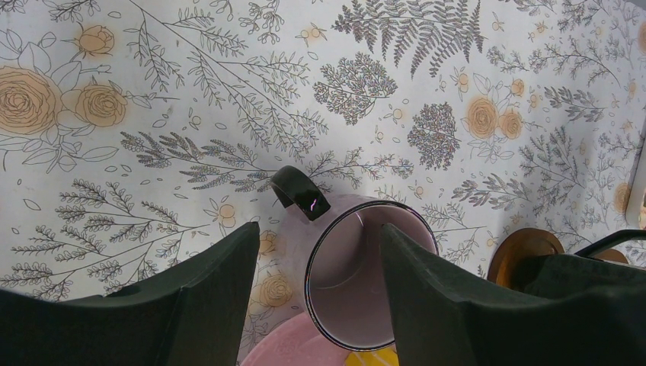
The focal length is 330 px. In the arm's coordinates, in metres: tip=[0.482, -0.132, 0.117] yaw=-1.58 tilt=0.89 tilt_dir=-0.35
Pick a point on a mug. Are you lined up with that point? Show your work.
Mug: pixel (315, 238)
Spot straight below the gripper: (266, 203)
Gap right in the picture ≈ 0.008 m
Gap up in the picture ≈ -0.011 m
Picture right, in the arm's axes = (cos(yaw), sin(yaw)) = (cos(-1.58), sin(-1.58)) = (-0.009, -1.000)
Picture up, in the arm's axes = (-sin(yaw), cos(yaw)) = (1.000, -0.009)
Move = gap right × picture right + gap up × picture up = 0.008 × (-0.009, -1.000) + (-0.011) × (1.000, -0.009) = (-0.011, -0.008) m
Goal = tip + move = (0.482, -0.132) + (-0.011, -0.008) = (0.471, -0.140) m
Length of the move = √((-0.011)² + (-0.008)²) = 0.014 m
Lined up (within 0.02 m)? 0.014 < 0.02, so yes
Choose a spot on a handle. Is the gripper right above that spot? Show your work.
Handle: pixel (297, 191)
Spot straight below the gripper: (266, 203)
Gap right in the picture ≈ 0.000 m
Gap up in the picture ≈ 0.015 m
Picture right, in the arm's axes = (cos(yaw), sin(yaw)) = (cos(-1.58), sin(-1.58)) = (-0.009, -1.000)
Picture up, in the arm's axes = (-sin(yaw), cos(yaw)) = (1.000, -0.009)
Move = gap right × picture right + gap up × picture up = 0.000 × (-0.009, -1.000) + 0.015 × (1.000, -0.009) = (0.015, 0.000) m
Goal = tip + move = (0.482, -0.132) + (0.015, 0.000) = (0.497, -0.132) m
Length of the move = √(0.015² + 0.000²) = 0.015 m
Lined up (within 0.02 m)? 0.015 < 0.02, so yes
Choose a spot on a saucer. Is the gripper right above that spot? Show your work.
Saucer: pixel (295, 346)
Spot straight below the gripper: (266, 203)
Gap right in the picture ≈ 0.021 m
Gap up in the picture ≈ -0.113 m
Picture right, in the arm's axes = (cos(yaw), sin(yaw)) = (cos(-1.58), sin(-1.58)) = (-0.009, -1.000)
Picture up, in the arm's axes = (-sin(yaw), cos(yaw)) = (1.000, -0.009)
Move = gap right × picture right + gap up × picture up = 0.021 × (-0.009, -1.000) + (-0.113) × (1.000, -0.009) = (-0.113, -0.020) m
Goal = tip + move = (0.482, -0.132) + (-0.113, -0.020) = (0.369, -0.152) m
Length of the move = √((-0.113)² + (-0.020)²) = 0.115 m
Lined up (within 0.02 m)? 0.115 ≥ 0.02, so no
